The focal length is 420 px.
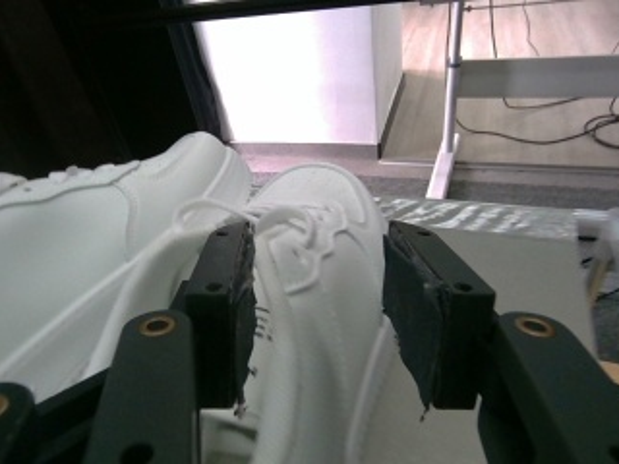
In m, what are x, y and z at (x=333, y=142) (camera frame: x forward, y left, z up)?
(1.877, -0.104, 0.399)

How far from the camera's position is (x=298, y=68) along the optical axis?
1669mm

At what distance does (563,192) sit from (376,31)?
0.897m

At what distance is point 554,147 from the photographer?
1.763 meters

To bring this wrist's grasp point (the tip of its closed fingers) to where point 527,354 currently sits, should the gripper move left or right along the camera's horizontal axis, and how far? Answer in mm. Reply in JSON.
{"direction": "right", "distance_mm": 29}

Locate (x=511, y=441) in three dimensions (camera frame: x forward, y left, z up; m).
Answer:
(0.064, -0.030, -0.031)

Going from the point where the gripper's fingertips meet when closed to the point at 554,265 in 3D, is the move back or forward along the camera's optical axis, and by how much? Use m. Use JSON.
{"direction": "forward", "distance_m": 0.138}

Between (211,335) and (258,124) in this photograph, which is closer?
(211,335)

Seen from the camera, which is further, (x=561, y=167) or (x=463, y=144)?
(x=463, y=144)

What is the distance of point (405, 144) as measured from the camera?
1922mm

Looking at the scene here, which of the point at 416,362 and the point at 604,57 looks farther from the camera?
the point at 604,57

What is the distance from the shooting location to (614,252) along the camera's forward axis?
256 millimetres

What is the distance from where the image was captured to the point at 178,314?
7.0cm

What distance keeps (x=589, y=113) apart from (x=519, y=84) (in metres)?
0.565

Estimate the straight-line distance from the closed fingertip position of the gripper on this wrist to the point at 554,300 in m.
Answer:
0.180

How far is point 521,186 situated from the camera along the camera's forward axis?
63.32 inches

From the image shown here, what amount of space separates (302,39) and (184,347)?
66.62 inches

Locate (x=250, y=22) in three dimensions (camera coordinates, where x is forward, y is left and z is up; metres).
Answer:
(1.585, 0.227, 0.801)

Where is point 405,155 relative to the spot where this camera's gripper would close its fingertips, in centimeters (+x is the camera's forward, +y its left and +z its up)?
(174.2, -41.0, 33.9)

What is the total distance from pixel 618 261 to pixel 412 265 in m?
0.228

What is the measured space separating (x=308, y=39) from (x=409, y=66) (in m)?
1.135

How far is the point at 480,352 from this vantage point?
0.072 meters

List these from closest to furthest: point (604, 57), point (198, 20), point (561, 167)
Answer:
point (198, 20), point (604, 57), point (561, 167)

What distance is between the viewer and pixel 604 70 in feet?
4.873

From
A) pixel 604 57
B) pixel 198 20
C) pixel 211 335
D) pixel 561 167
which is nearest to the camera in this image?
pixel 211 335

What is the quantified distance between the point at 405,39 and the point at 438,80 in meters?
0.682

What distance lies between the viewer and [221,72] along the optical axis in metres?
1.763
